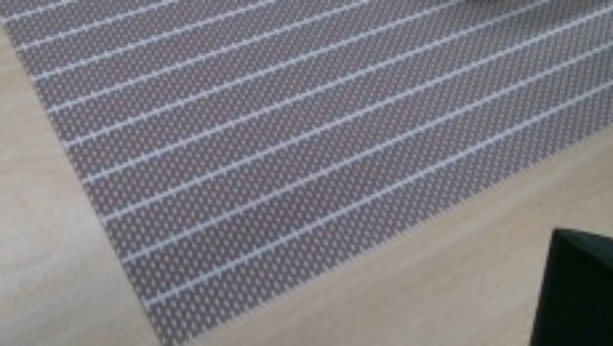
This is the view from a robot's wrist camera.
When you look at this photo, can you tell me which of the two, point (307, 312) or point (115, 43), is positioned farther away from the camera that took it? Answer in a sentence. It's point (115, 43).
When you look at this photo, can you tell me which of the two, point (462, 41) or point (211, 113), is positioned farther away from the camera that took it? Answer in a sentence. It's point (462, 41).
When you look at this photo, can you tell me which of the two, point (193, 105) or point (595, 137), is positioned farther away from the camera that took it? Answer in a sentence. It's point (595, 137).
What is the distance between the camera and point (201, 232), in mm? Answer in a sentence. I'd say 149 mm.
